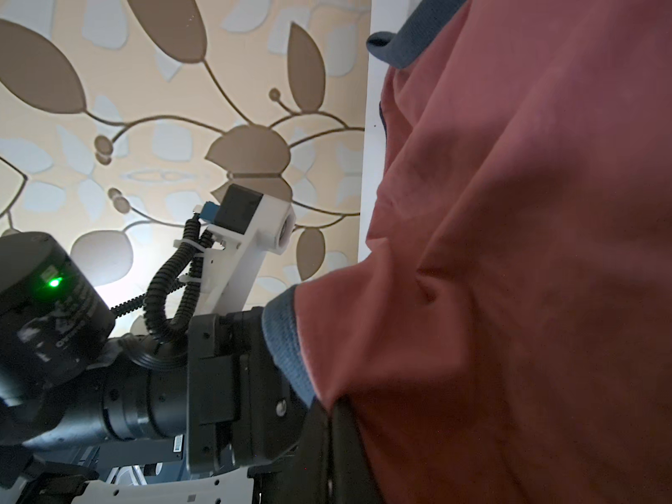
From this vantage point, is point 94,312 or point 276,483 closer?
point 276,483

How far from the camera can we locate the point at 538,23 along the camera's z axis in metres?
0.09

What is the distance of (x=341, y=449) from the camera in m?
0.07

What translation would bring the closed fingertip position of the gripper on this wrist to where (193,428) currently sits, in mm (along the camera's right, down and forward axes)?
(-70, 36, 48)

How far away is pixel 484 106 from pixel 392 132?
11.7 cm

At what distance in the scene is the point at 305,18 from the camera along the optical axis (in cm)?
39.8

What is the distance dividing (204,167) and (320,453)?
0.49 meters

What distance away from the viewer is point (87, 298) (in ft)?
0.50

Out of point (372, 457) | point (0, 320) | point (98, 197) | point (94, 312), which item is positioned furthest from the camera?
point (98, 197)

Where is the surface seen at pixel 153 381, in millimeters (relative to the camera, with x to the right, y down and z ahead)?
(-109, 72, 167)

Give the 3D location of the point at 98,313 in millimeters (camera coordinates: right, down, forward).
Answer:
(-136, 33, 158)

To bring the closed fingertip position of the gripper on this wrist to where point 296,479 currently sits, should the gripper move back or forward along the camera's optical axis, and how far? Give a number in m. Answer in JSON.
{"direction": "back", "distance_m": 0.036}

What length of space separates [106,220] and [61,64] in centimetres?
22.2

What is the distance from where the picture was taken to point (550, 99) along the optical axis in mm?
85

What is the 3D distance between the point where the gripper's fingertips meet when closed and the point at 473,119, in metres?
0.13

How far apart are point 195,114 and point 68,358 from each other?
0.39 meters

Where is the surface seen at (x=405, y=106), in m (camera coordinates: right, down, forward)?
(0.050, -0.097, 0.200)

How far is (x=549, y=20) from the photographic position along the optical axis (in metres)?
0.09

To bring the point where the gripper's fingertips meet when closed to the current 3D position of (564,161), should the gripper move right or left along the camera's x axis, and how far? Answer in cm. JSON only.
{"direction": "right", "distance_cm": 7.1}

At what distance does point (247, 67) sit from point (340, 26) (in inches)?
5.90

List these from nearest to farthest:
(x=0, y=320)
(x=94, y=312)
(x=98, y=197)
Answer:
1. (x=0, y=320)
2. (x=94, y=312)
3. (x=98, y=197)

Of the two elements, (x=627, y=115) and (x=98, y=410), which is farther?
(x=98, y=410)

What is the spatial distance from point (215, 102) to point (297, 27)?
16.1cm

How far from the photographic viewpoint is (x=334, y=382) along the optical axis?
0.08 metres

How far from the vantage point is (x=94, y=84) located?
39.9 cm

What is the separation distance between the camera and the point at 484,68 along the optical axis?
0.391ft
